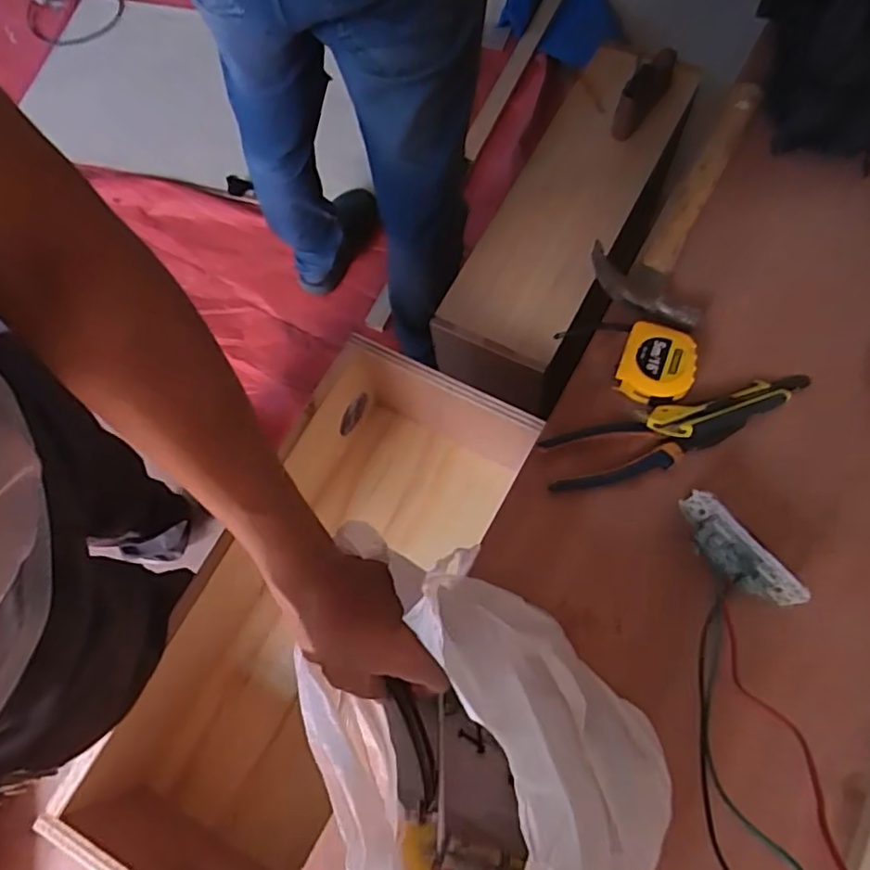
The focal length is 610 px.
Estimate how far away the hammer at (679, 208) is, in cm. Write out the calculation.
Edges: (739, 83), (676, 325)
Real size across the line of sight ≈ 26.4 cm
Size in the image = sqrt((739 - 676)^2 + (325 - 83)^2) = 250 px
Depth = focal length * real size / size in the image = 610 * 26.4 / 250 = 64.4 cm
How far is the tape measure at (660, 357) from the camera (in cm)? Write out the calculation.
Edges: (616, 368), (697, 368)
Real size across the line of sight ≈ 7.7 cm
Size in the image = 697 - 616 = 81 px
Depth = focal length * real size / size in the image = 610 * 7.7 / 81 = 58.0 cm
